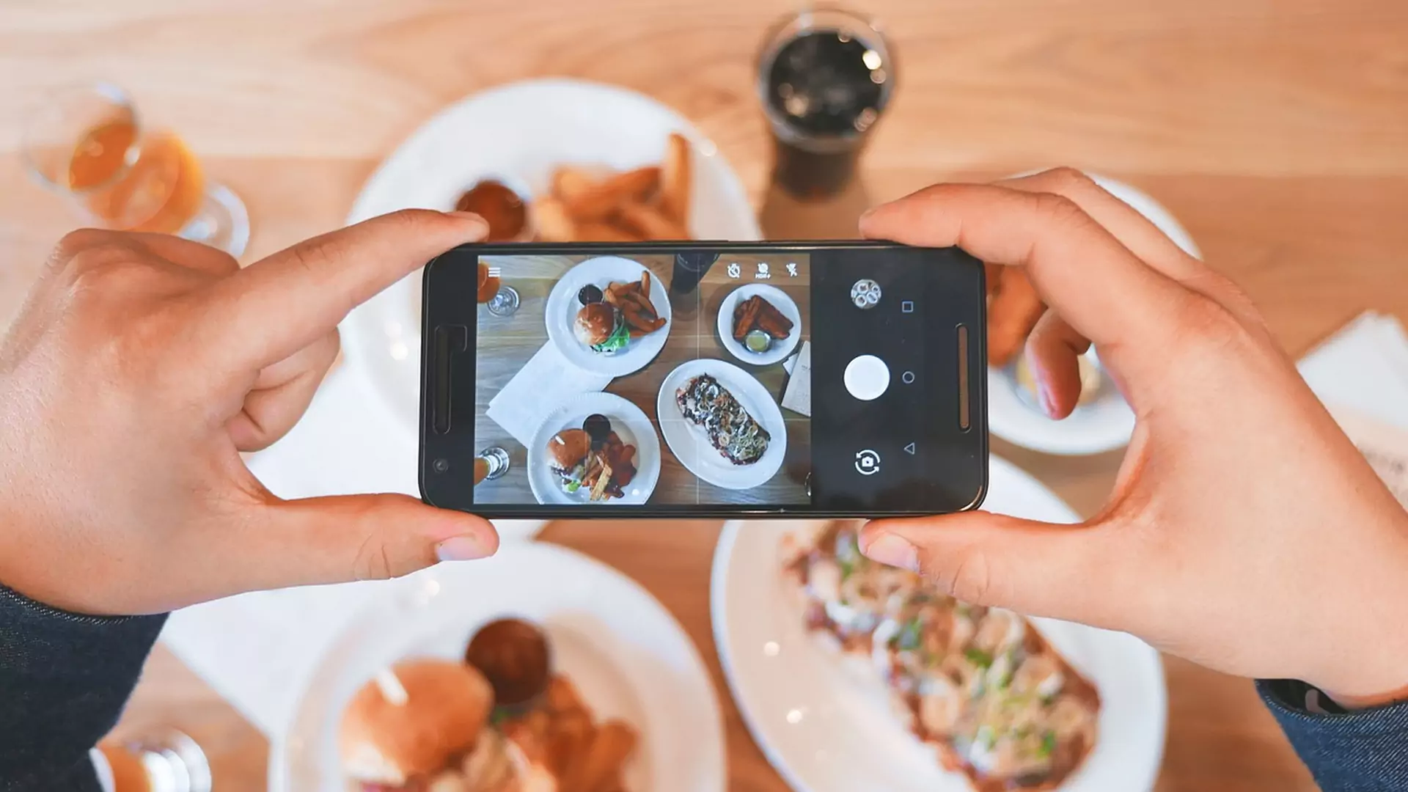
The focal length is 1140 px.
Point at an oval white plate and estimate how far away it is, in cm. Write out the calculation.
Position in the image: (529, 161)
Endpoints: (341, 327), (668, 108)
Apparent size = sqrt((668 - 341)^2 + (327 - 108)^2) = 394 px
Actual size ≈ 22.5 cm
Depth = focal length * actual size / apparent size = 1140 * 22.5 / 394 = 65.1 cm
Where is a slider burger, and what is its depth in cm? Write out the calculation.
Position in the image: (425, 732)
Endpoints: (342, 721), (515, 747)
Apparent size = sqrt((515 - 342)^2 + (747 - 721)^2) = 175 px
Actual size ≈ 9.2 cm
Depth = focal length * actual size / apparent size = 1140 * 9.2 / 175 = 59.9 cm
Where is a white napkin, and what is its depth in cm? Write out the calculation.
Position in the image: (303, 616)
Endpoints: (232, 703), (379, 399)
Apparent size = sqrt((379 - 232)^2 + (703 - 399)^2) = 338 px
Actual size ≈ 18.8 cm
Depth = focal length * actual size / apparent size = 1140 * 18.8 / 338 = 63.4 cm
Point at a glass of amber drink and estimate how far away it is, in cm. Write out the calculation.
Position in the image: (130, 171)
Endpoints: (34, 114), (248, 238)
Apparent size = sqrt((248 - 34)^2 + (238 - 114)^2) = 247 px
Actual size ≈ 14.2 cm
Depth = focal length * actual size / apparent size = 1140 * 14.2 / 247 = 65.5 cm
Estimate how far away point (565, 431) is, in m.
0.481
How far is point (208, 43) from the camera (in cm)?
67.8
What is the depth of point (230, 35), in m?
0.678
